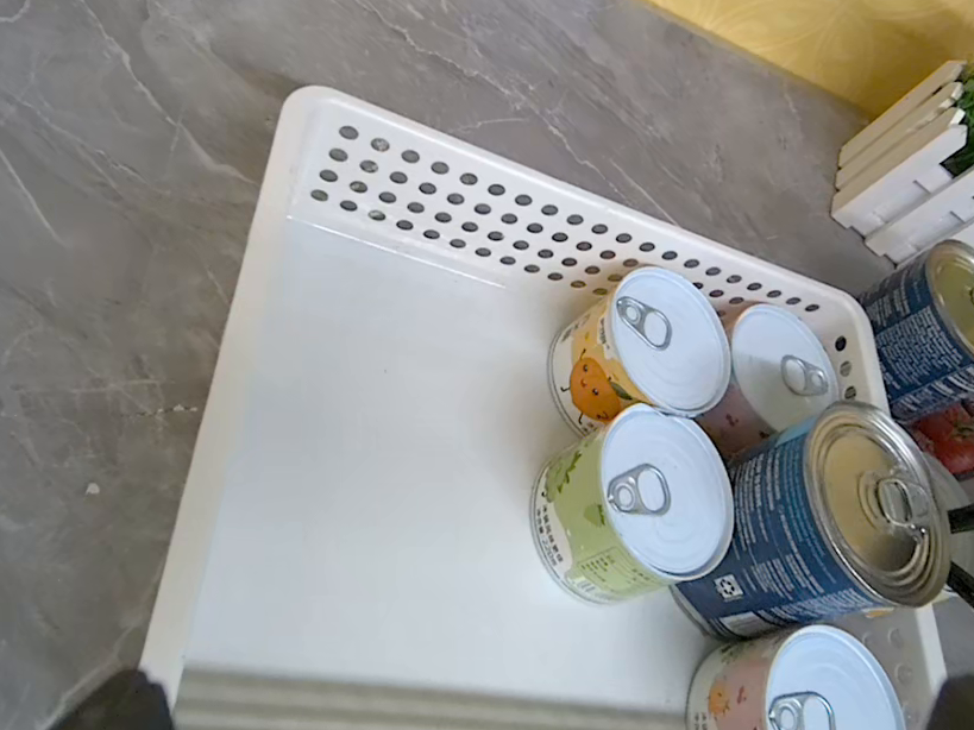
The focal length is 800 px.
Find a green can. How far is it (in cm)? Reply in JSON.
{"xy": [629, 504], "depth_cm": 35.1}
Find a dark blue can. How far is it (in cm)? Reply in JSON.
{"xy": [947, 315], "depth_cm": 45.8}
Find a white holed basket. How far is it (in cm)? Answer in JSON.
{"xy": [415, 708], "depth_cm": 32.8}
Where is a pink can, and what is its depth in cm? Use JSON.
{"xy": [796, 712], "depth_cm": 33.9}
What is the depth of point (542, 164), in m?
0.513
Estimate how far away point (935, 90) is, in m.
0.615
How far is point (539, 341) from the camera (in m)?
0.441
